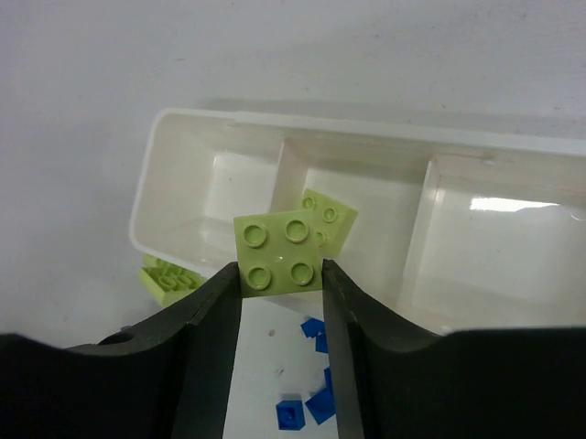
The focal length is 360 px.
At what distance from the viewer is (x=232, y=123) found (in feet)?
0.743

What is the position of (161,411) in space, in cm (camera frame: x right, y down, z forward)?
(-2.3, 3.2, 6.1)

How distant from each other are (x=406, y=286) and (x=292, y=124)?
110 millimetres

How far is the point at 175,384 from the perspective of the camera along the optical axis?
0.066 metres

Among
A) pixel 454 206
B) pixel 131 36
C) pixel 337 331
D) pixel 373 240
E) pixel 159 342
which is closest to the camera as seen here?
pixel 159 342

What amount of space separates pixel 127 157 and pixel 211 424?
31.6 cm

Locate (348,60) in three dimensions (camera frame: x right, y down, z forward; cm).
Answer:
(3.7, -11.2, 25.0)

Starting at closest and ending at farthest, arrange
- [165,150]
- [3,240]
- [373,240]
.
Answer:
[373,240] → [165,150] → [3,240]

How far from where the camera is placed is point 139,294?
325mm

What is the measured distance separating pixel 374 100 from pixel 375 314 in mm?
184

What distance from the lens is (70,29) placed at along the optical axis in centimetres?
42.0

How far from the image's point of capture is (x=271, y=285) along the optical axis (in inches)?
5.27

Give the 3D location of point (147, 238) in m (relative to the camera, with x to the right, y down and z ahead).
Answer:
(-0.102, 0.011, 0.252)

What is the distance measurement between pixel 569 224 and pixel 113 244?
0.356 meters

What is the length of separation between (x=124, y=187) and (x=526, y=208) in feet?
1.084

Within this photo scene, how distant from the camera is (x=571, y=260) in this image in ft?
0.587

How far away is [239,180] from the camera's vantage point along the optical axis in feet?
0.924

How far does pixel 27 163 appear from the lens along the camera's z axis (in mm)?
437

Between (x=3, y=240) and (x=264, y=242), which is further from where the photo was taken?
(x=3, y=240)

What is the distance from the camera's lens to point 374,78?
0.240 meters

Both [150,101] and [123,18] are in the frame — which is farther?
[123,18]

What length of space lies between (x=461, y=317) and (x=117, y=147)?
0.338 meters

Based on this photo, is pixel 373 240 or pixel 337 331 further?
pixel 373 240
